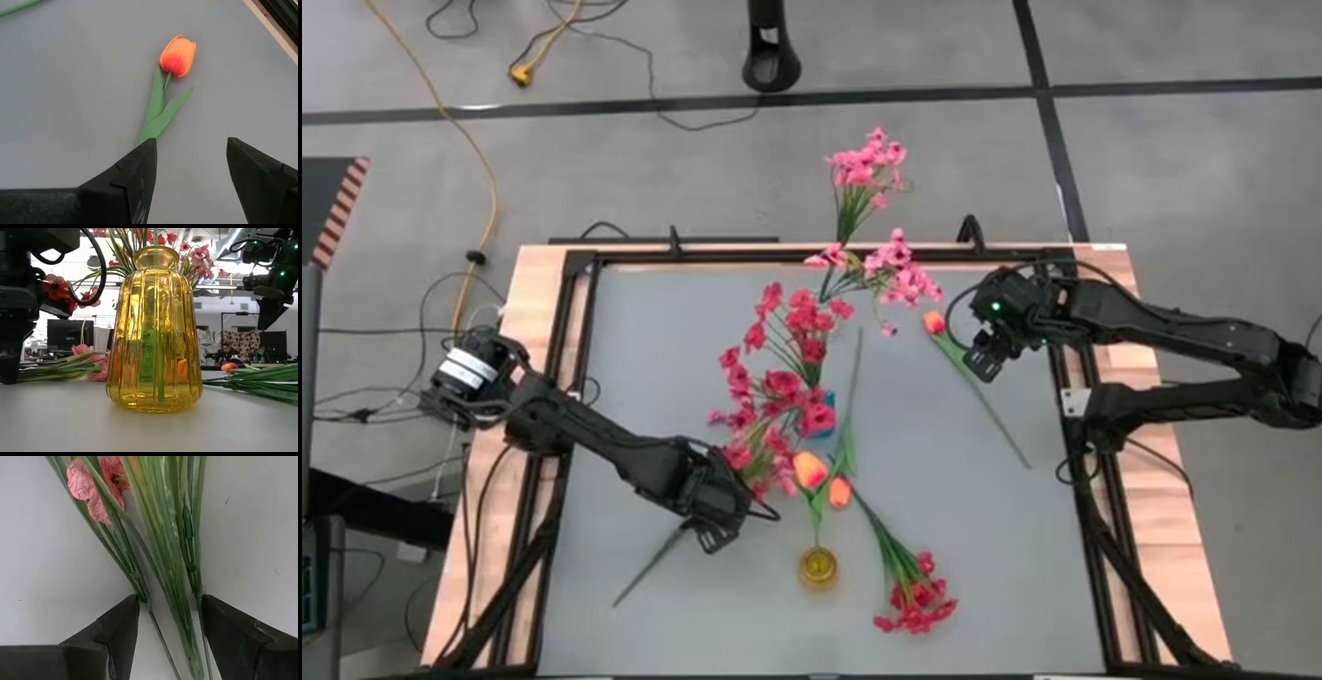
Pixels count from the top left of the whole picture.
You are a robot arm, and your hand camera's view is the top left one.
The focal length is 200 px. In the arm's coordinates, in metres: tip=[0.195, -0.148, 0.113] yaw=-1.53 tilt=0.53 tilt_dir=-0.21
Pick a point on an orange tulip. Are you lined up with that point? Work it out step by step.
Orange tulip: pixel (177, 56)
Going straight down, the gripper lands at: (168, 145)
Error right in the image ≈ 0.007 m
Error up in the image ≈ 0.093 m
Image right, in the arm's axes = (cos(yaw), sin(yaw)) = (cos(-1.53), sin(-1.53)) = (0.041, -0.999)
Image up, in the arm's axes = (-sin(yaw), cos(yaw)) = (0.999, 0.041)
Move = error right · image right + error up · image up = 0.007 · (0.041, -0.999) + 0.093 · (0.999, 0.041) = (0.093, -0.003) m
Goal = tip + move = (0.195, -0.148) + (0.093, -0.003) = (0.288, -0.151) m
Length of the move = √(0.093² + (-0.003)²) = 0.093 m
Lined up (within 0.02 m)? 0.093 ≥ 0.02, so no
